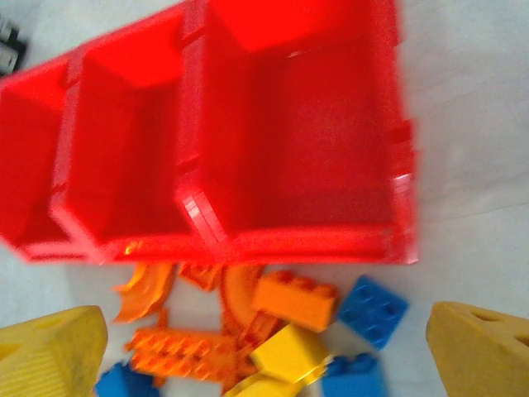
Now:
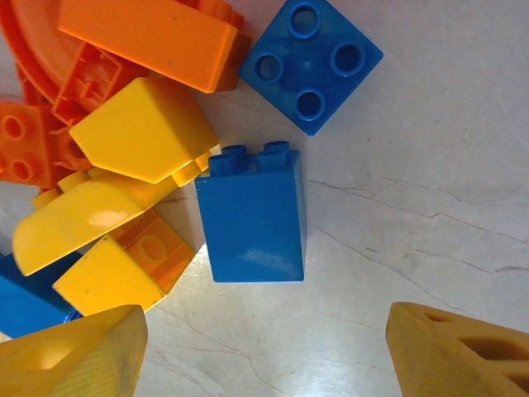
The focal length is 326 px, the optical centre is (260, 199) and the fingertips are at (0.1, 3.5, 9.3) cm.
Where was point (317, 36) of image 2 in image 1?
[373, 300]
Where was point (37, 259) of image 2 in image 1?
out of view
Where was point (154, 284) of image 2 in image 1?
out of view
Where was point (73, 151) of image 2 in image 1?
[246, 363]
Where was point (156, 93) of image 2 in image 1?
[296, 332]
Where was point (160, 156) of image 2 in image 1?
[298, 366]
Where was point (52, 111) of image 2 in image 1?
[238, 340]
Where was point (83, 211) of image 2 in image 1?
out of view
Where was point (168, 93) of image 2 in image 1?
[301, 332]
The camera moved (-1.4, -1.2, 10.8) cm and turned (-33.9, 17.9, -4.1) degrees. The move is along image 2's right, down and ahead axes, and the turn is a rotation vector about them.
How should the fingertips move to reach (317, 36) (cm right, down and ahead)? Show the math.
Match in image 1: (373, 300)
Lens distortion: small
Corrected for the turn = (373, 300) rotated by (33.9, -17.9, 4.1) degrees = (264, 104)
Parallax in y = 104 - 36 = 68 px
Pixels from centre = 104 - 199 = -95 px
Depth = (focal length * move down - pixels from centre * move ahead) / parallax = (326 * (-1.2) - (-95) * 10.8) / 68 = (-391.2 - (-1026)) / 68 = 634.8 / 68 = 9.3 cm
Right of the camera = (x - centre x) * depth / focal length = (317 - 260) * 9.3 / 326 = 1.6 cm
Down from the camera = (y - centre y) * depth / focal length = (36 - 199) * 9.3 / 326 = -4.7 cm
From the fingertips = (right, down, depth) - fingertips = (1.6, -4.7, 9.3) - (0.1, 3.5, 9.3) = (1.5, -8.2, 0.0) cm
If I closed now, would that point be between the fingertips? no
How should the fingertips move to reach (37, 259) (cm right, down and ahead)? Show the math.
Match in image 1: out of view, so can't triangulate
Depth by eye ≈ 12.3 cm
Right of the camera = (x - centre x) * depth / focal length = (37 - 260) * 12.3 / 326 = -8.4 cm
Down from the camera = (y - centre y) * depth / focal length = (259 - 199) * 12.3 / 326 = 2.3 cm
From the fingertips = (right, down, depth) - fingertips = (-8.4, 2.3, 12.3) - (0.1, 3.5, 9.3) = (-8.5, -1.2, 3.0) cm
If I closed now, would that point be between the fingertips? no
